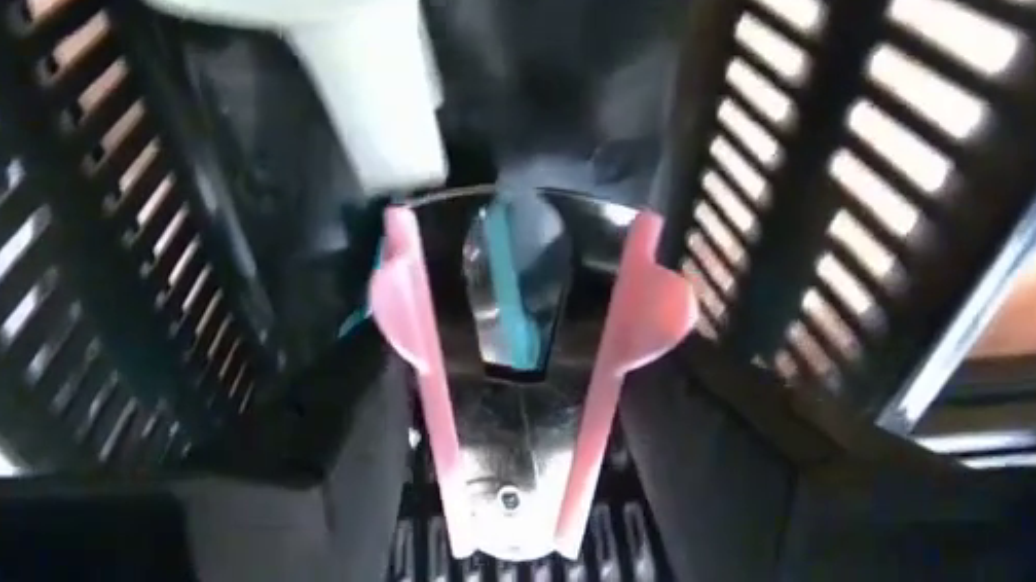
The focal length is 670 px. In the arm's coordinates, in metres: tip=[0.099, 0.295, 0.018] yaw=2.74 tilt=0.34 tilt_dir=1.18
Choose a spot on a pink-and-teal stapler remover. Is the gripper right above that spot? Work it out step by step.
Pink-and-teal stapler remover: pixel (512, 354)
Where the gripper would land: (522, 324)
Offset right in the image ≈ -0.003 m
Offset up in the image ≈ 0.010 m (measured in the arm's xy plane; from this camera angle, the point appears below the landing spot)
Image right, in the arm's axes = (cos(yaw), sin(yaw)) = (cos(2.74), sin(2.74)) = (-0.920, 0.391)
Image up, in the arm's axes = (-sin(yaw), cos(yaw)) = (-0.391, -0.920)
Move = offset right × image right + offset up × image up = -0.003 × (-0.920, 0.391) + 0.010 × (-0.391, -0.920) = (-0.001, -0.010) m
New position = tip + move = (0.099, 0.295) + (-0.001, -0.010) = (0.098, 0.285) m
Distance to move = √((-0.001)² + (-0.010)²) = 0.010 m
Lined up (within 0.02 m)? 0.010 < 0.02, so yes
